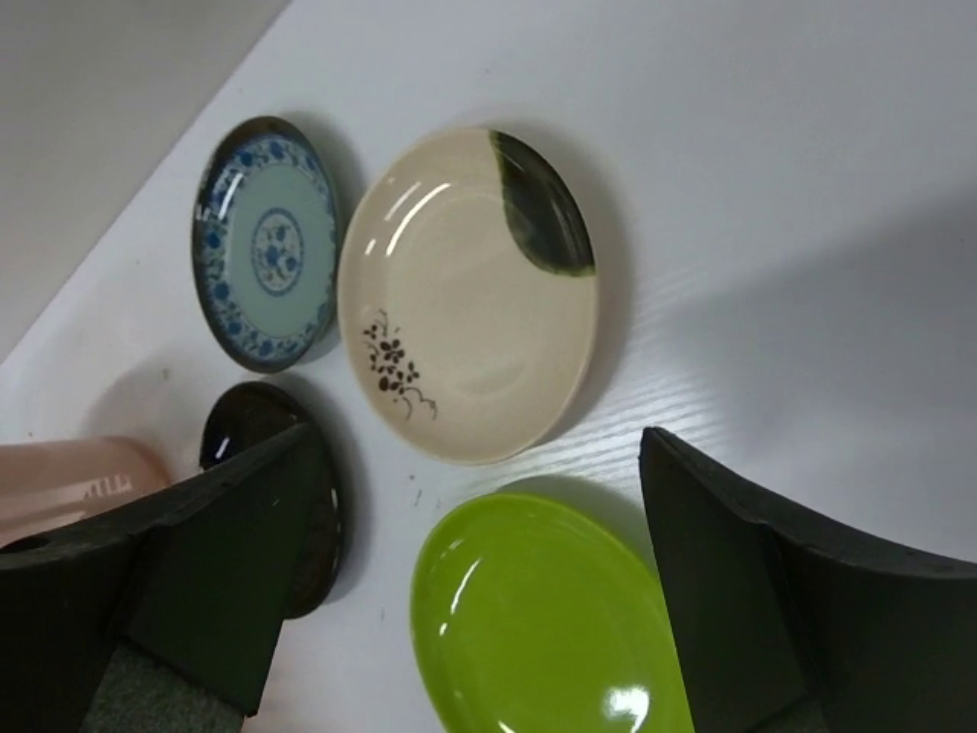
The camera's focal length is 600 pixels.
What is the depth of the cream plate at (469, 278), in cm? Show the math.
Physical size ≈ 15.0 cm
Opposite edges: (468, 130), (468, 463)
Size in the image = 463 − 130 = 333 px
Depth = focal length × physical size ÷ size in the image = 600 × 15.0 ÷ 333 = 27.0 cm
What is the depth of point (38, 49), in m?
0.324
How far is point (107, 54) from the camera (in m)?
0.342
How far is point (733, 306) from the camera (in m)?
0.216
